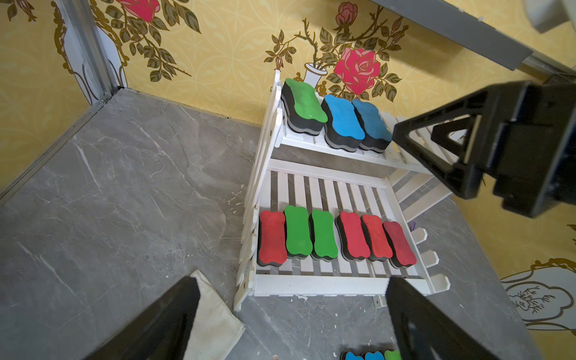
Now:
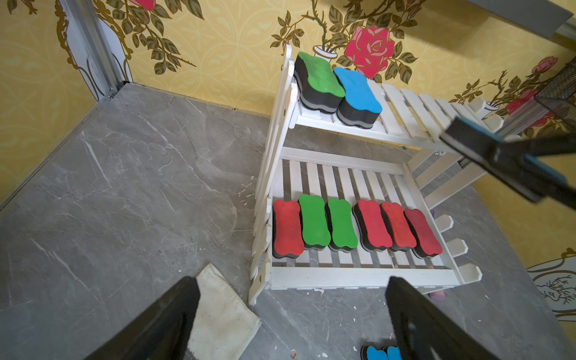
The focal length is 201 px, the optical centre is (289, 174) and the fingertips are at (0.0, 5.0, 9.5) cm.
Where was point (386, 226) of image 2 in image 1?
[365, 238]
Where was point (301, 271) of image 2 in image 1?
[283, 279]
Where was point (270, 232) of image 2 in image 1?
[255, 241]
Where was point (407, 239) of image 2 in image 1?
[384, 250]
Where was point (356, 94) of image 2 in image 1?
[342, 122]
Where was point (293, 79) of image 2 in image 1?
[280, 103]
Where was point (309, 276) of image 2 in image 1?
[291, 284]
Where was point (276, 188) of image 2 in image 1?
[263, 199]
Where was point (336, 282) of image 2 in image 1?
[316, 289]
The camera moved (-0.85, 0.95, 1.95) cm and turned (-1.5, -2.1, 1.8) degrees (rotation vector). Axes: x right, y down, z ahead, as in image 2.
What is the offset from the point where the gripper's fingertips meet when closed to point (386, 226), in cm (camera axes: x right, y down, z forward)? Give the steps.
Same point in image 1: (365, 238)
Lens distortion: small
With the camera's turn undone = (365, 238) rotated by (1.5, 2.1, -1.8) degrees = (375, 231)
Shift in x = 375 − 386 = -11 px
Pixels from centre = 375 − 289 = 86 px
Depth = (focal length × move right − pixels from centre × move ahead) ÷ shift = (201 × (-0.85) − 86 × 1.95) ÷ (-11) = (-170.85 − 167.7) ÷ (-11) = -338.55 ÷ (-11) = 30.8 cm
Right of the camera ≈ 14.9 cm
Down from the camera ≈ 7.5 cm
From the fingertips = (right, down, depth) − fingertips = (14.9, 7.5, 30.8) − (0.0, 5.0, 9.5) = (14.9, 2.5, 21.3) cm
Between the fingers? no
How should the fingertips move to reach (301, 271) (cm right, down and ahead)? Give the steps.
Same point in image 1: (283, 279)
Lens distortion: small
With the camera's turn undone = (283, 279) rotated by (1.5, 2.1, -1.8) degrees = (294, 272)
Shift in x = 294 − 301 = -7 px, too small to triangulate
Estimated depth ≈ 23.9 cm
Right of the camera ≈ 1.4 cm
Down from the camera ≈ 10.8 cm
From the fingertips = (right, down, depth) − fingertips = (1.4, 10.8, 23.9) − (0.0, 5.0, 9.5) = (1.4, 5.8, 14.4) cm
Between the fingers? no
